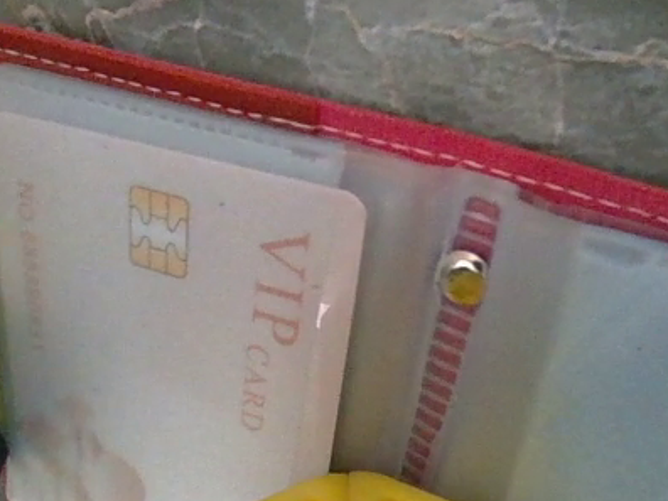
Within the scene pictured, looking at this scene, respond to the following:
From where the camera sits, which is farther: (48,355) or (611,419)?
(48,355)

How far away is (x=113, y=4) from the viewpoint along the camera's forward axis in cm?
9.0

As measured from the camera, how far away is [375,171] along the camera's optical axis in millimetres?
79

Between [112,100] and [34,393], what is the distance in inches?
2.15

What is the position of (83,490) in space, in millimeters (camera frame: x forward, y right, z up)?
(116, -44, -42)

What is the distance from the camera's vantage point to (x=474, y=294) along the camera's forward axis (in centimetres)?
7.8

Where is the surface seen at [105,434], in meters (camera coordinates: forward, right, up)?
(0.109, -0.038, -0.030)

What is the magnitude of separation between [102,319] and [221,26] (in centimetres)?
4.8

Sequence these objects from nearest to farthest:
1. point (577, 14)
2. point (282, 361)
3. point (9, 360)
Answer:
point (577, 14), point (282, 361), point (9, 360)

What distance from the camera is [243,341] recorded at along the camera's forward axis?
9.2cm

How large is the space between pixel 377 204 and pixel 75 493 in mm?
80

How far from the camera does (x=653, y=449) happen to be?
7.5cm

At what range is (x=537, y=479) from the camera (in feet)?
0.272

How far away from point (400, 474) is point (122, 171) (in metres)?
0.057

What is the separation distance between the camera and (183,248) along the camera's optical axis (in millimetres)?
92

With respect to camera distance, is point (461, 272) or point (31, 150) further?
point (31, 150)

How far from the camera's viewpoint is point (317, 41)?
0.079 m

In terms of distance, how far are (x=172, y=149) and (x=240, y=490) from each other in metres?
0.053

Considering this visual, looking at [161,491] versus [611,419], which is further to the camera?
[161,491]

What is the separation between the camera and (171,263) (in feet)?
0.306

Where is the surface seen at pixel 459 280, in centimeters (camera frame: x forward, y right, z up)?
(7.8, 1.5, -0.4)

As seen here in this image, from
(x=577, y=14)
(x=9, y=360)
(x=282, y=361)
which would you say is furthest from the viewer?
(x=9, y=360)
